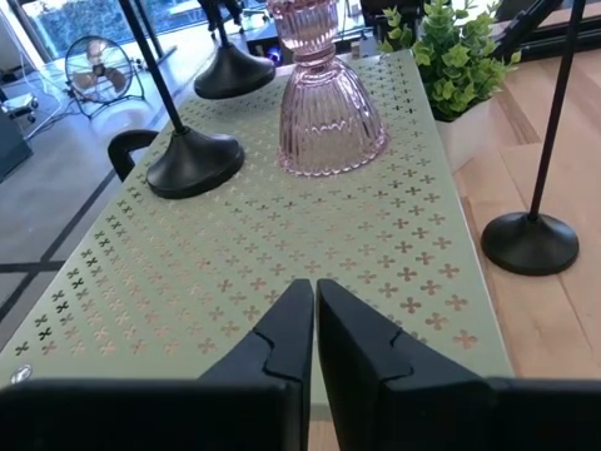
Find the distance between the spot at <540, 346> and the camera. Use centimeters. 28.1 centimeters
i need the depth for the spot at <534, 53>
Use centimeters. 60.2 centimeters
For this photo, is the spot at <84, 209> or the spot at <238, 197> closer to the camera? the spot at <238, 197>
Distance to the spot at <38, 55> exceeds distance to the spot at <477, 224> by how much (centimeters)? 390.7 centimeters
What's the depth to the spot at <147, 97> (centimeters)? 371.5 centimeters
